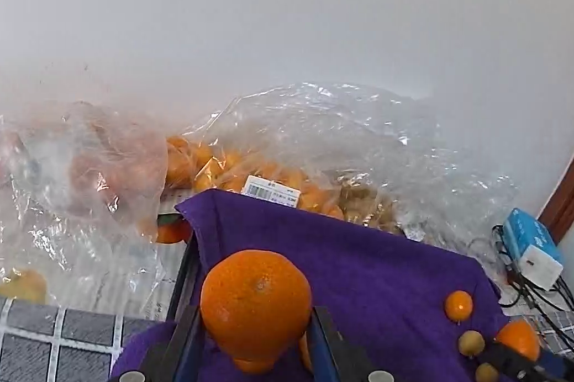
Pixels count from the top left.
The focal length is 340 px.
For the shortest reach from an image edge to the blue-white box at (529,242), should the arm enter from the right or left edge?
Options: left | right
right
To slide the purple towel at (382,285) away from the centre of the photo, which side of it should I push, left or right?
Options: left | right
left
A guess about which side of the small orange at (516,334) the larger orange at (256,300) is on turned out incorrect. Which side was guessed, left or right?
Options: right | left
right
So that the arms' paths don't cross, which object should the left-hand arm in the image handle, the larger orange at (256,300) or the small orange at (516,334)?
Options: the larger orange | the small orange
the larger orange
